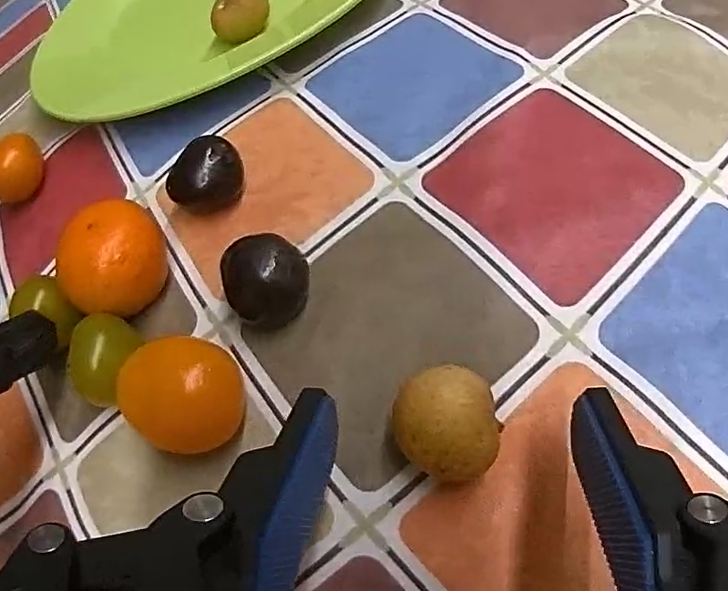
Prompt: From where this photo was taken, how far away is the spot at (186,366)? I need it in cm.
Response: It's 14.1 centimetres away.

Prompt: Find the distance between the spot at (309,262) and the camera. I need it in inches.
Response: The camera is 7.0 inches from the spot at (309,262).

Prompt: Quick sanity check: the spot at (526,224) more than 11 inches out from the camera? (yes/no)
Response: no

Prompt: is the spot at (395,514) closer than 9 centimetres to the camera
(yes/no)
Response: no

